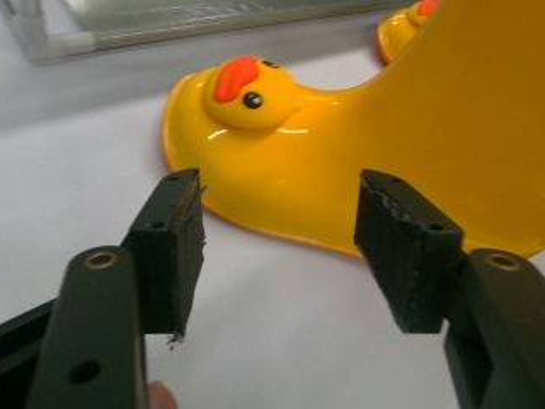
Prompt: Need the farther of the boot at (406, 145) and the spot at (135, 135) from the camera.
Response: the spot at (135, 135)

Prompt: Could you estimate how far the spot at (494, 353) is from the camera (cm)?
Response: 6.2 centimetres

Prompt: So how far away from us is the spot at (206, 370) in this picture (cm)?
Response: 15.2 centimetres

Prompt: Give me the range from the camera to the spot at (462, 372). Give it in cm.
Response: 7.3 centimetres

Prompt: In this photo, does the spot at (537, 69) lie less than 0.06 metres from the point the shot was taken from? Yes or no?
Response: no

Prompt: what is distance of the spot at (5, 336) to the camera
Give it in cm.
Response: 6.5 centimetres

